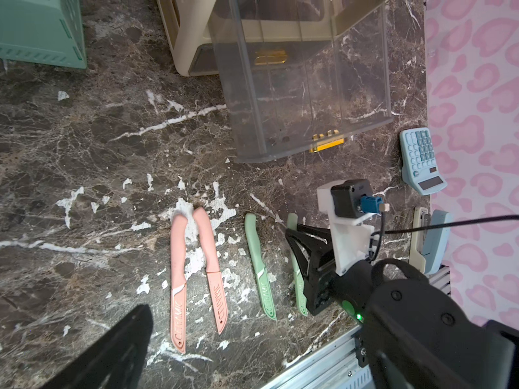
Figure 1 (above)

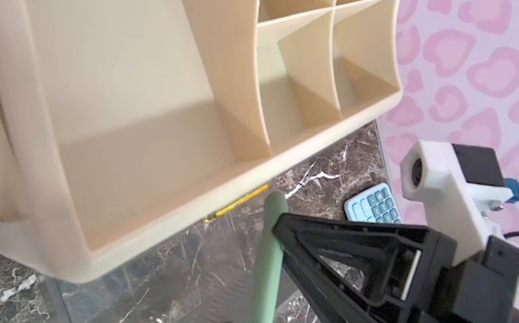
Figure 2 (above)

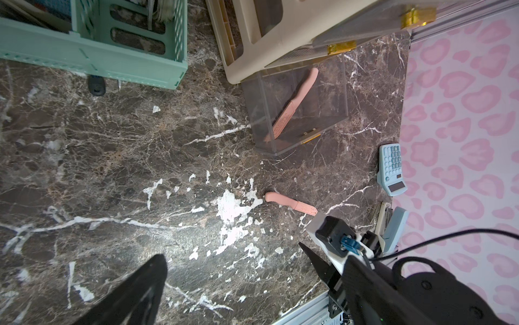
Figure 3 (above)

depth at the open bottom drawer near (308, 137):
30cm.
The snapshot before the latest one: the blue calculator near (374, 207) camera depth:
65cm.
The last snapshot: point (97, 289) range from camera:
23cm.
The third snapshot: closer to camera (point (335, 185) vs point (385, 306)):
Point (385, 306).
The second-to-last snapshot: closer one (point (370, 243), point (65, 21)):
Point (65, 21).
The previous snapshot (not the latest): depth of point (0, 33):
8cm.
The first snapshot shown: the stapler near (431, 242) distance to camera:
52cm.
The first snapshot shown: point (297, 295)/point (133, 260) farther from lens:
Point (297, 295).
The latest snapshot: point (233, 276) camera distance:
34cm.
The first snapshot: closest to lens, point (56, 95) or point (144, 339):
Point (144, 339).
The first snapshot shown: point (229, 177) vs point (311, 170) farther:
Point (311, 170).
